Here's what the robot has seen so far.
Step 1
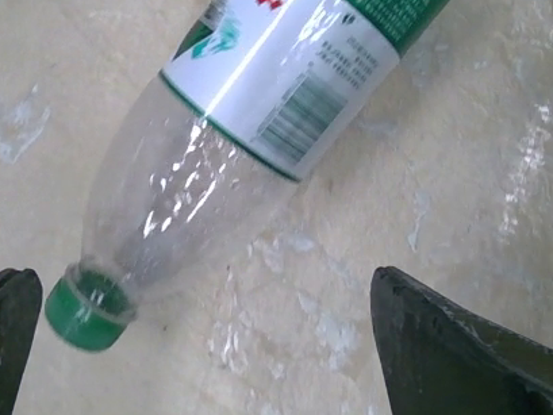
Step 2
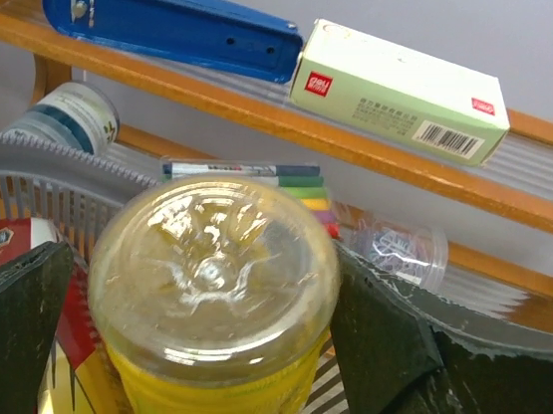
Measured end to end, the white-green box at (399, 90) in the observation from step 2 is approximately 112 millimetres.
